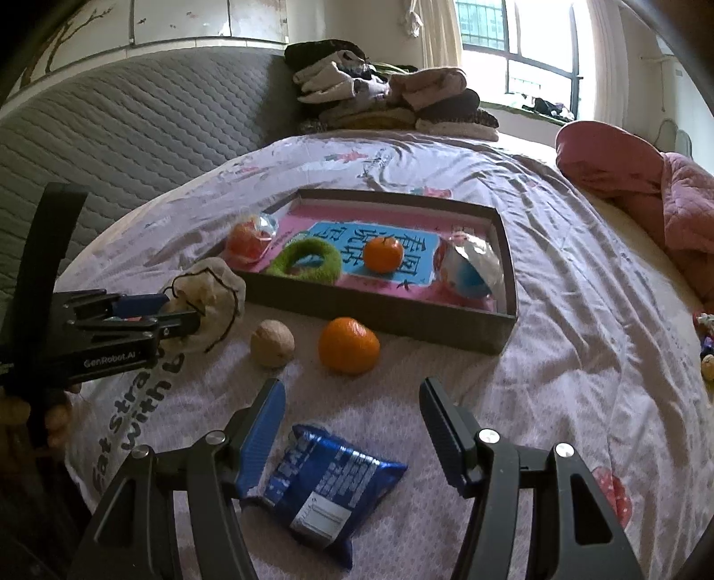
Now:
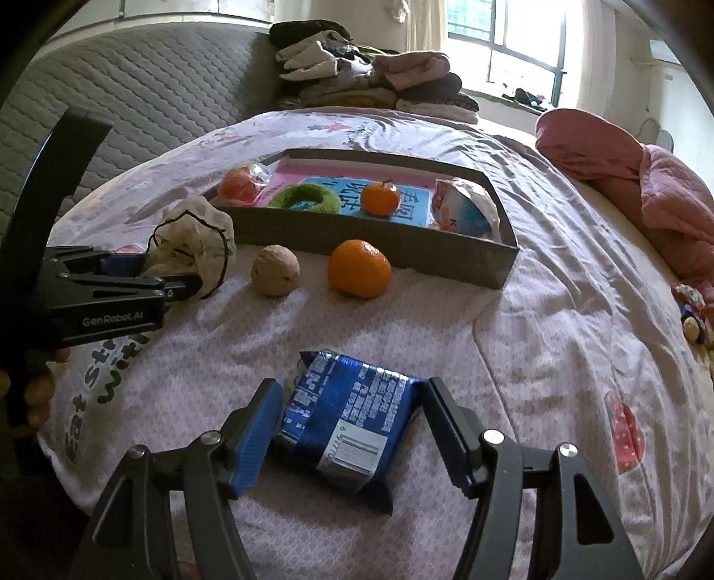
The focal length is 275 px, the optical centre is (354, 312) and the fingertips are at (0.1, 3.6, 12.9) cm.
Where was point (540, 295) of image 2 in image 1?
[538, 363]
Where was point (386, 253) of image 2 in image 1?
[378, 327]
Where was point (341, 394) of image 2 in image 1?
[317, 471]
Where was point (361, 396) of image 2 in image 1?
[334, 475]
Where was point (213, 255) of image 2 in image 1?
[222, 312]
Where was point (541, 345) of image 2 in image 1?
[529, 422]
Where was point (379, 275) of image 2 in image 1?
[366, 355]
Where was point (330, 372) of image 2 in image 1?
[311, 451]
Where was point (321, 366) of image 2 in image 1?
[304, 445]
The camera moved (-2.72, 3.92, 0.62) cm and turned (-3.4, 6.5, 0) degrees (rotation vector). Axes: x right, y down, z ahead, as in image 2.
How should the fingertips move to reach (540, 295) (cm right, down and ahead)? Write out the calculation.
Match in image 1: (538, 363)
Lens distortion: too large to triangulate
Depth ≈ 18.0 cm
Right of the camera ≈ 14.6 cm
Down from the camera ≈ -1.3 cm
From the fingertips = (right, down, depth) − fingertips = (14.6, -1.3, 18.0) − (0.1, 3.6, 12.9) = (14.5, -4.9, 5.1) cm
Between the fingers? no
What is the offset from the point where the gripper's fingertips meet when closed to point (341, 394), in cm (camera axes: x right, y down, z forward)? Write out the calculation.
Match in image 1: (317, 471)
Lens distortion: too large to triangulate
Depth ≈ 11.3 cm
Right of the camera = (x − centre x) × depth ÷ focal length = (341 − 354) × 11.3 ÷ 275 = -0.5 cm
Down from the camera = (y − centre y) × depth ÷ focal length = (394 − 312) × 11.3 ÷ 275 = 3.4 cm
From the fingertips = (right, down, depth) − fingertips = (-0.5, 3.4, 11.3) − (0.1, 3.6, 12.9) = (-0.6, -0.2, -1.6) cm
Between the fingers? yes
